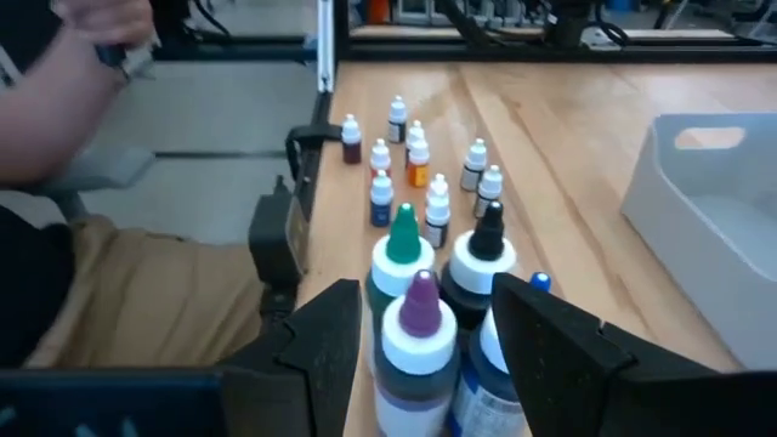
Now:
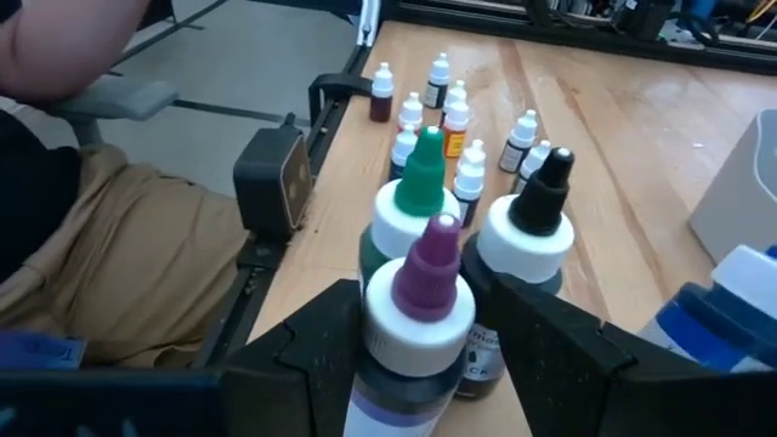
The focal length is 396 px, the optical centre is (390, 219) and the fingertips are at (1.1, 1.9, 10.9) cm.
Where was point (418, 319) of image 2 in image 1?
[417, 337]
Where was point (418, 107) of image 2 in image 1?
[385, 151]
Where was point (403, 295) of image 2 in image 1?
[405, 323]
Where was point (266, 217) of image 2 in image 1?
[279, 271]
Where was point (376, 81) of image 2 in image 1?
[345, 131]
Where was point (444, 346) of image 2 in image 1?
[440, 349]
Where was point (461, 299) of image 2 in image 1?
[445, 317]
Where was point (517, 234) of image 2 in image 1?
[477, 262]
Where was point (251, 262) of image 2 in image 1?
[271, 308]
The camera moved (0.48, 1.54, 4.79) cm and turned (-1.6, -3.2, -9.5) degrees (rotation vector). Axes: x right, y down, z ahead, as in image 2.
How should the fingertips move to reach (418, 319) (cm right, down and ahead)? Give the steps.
In image 1: (417, 337)
Lens distortion: small, but the point shifts too little to triangulate reliably
Depth by eye ≈ 9.1 cm
Right of the camera = (x - centre x) × depth / focal length = (418 - 390) × 9.1 / 396 = 0.6 cm
Down from the camera = (y - centre y) × depth / focal length = (319 - 219) × 9.1 / 396 = 2.3 cm
From the fingertips = (right, down, depth) - fingertips = (0.6, 2.3, 9.1) - (1.1, 1.9, 10.9) = (-0.5, 0.4, -1.8) cm
Is that point where the fingertips would close? yes
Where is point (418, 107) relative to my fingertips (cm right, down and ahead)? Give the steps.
In image 1: (385, 151)
Lens distortion: small
Corrected for the turn = (385, 151) rotated by (1.6, 3.2, 9.5) degrees = (419, 141)
Parallax in y = 141 - 107 = 34 px
Pixels from centre = 141 - 219 = -78 px
Depth = (focal length × move down - pixels from centre × move ahead) / parallax = (396 × 1.54 - (-78) × 4.79) / 34 = (609.84 - (-373.62)) / 34 = 983.46 / 34 = 28.9 cm
Right of the camera = (x - centre x) × depth / focal length = (418 - 390) × 28.9 / 396 = 2.0 cm
Down from the camera = (y - centre y) × depth / focal length = (107 - 219) × 28.9 / 396 = -8.2 cm
From the fingertips = (right, down, depth) - fingertips = (2.0, -8.2, 28.9) - (1.1, 1.9, 10.9) = (0.9, -10.1, 18.0) cm
Is that point where the fingertips would close? no
